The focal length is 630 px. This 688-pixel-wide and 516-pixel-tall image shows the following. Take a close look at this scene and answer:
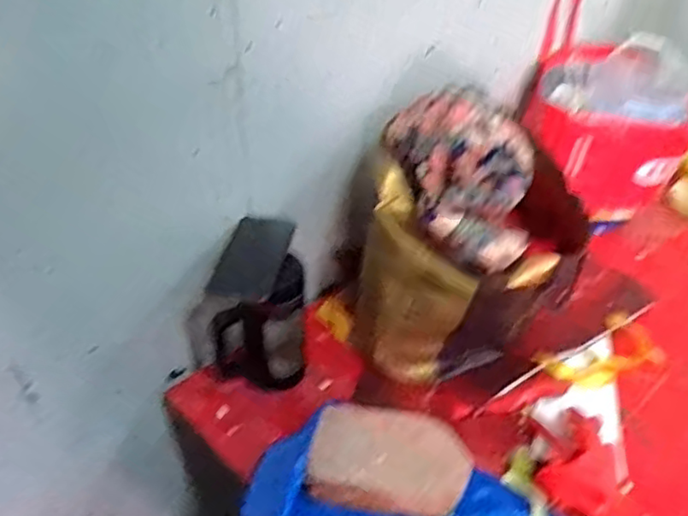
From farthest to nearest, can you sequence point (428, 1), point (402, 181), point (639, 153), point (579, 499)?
point (639, 153) → point (428, 1) → point (402, 181) → point (579, 499)

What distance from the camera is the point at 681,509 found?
2.434 ft

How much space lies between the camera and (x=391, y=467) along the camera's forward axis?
722 mm

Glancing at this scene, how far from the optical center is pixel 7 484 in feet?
2.559

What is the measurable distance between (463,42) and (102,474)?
2.761 ft

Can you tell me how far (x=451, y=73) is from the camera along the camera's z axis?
1028 mm

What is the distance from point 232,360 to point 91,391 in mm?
186

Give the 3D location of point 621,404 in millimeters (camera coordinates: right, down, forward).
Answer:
(372, 196, 851)

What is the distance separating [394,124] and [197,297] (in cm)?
36.7

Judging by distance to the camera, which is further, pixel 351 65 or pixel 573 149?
pixel 573 149

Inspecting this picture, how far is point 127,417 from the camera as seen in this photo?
0.867m

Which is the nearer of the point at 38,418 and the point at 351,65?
the point at 38,418

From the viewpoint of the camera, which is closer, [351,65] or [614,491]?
[614,491]

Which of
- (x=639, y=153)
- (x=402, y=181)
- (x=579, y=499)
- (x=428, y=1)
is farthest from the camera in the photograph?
(x=639, y=153)

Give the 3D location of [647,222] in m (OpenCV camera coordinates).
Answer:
(0.582, -0.068, 1.219)

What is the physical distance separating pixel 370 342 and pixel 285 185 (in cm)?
25.9

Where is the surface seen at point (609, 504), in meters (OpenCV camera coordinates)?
(0.297, 0.276, 0.711)

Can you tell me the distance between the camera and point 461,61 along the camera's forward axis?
1.032 metres

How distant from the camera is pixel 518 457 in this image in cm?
78.4

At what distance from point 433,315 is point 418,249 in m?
0.099

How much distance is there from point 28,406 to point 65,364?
6.2cm

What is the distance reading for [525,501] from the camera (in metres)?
0.719

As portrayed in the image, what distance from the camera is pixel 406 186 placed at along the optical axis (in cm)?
82.9
